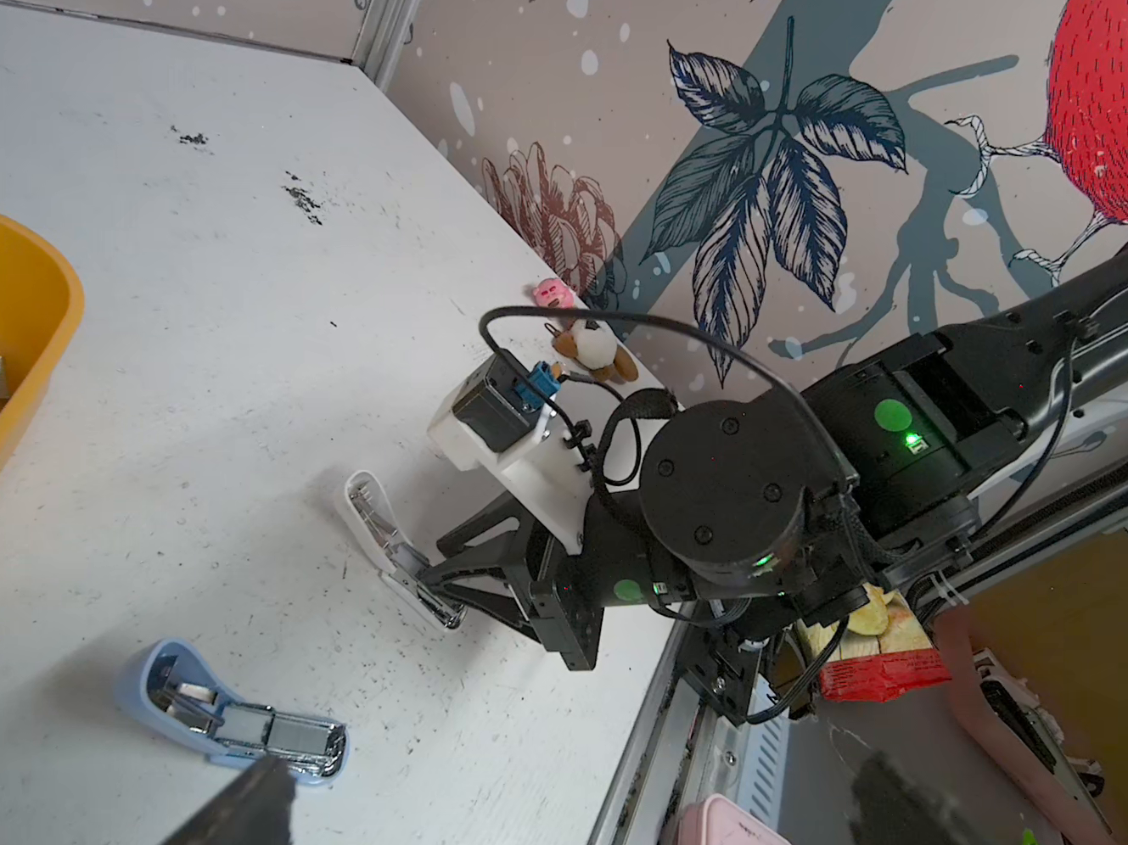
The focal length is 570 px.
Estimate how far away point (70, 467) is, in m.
0.29
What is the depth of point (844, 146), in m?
0.60
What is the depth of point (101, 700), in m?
0.24
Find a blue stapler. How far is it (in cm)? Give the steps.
Location: (237, 722)
Edges: (128, 665), (339, 774)
Apparent size = sqrt((339 - 128)^2 + (774 - 665)^2) = 237 px
Actual size ≈ 10.5 cm
Depth = focal length * actual size / apparent size = 570 * 10.5 / 237 = 25.3 cm
